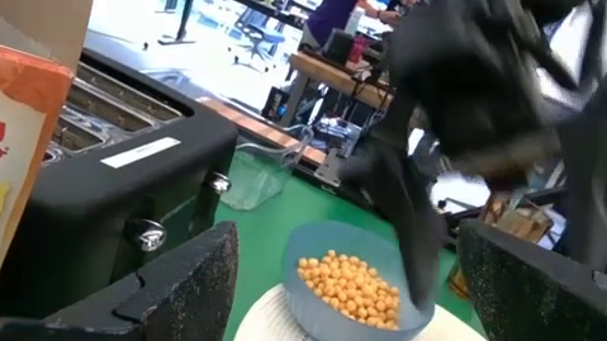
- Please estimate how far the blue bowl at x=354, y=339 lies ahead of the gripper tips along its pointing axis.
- ~0.213 m.
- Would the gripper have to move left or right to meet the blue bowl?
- Right.
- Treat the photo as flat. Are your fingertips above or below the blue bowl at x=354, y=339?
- Above.
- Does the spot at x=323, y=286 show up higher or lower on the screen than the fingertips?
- Lower.
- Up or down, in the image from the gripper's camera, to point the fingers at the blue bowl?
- Down.
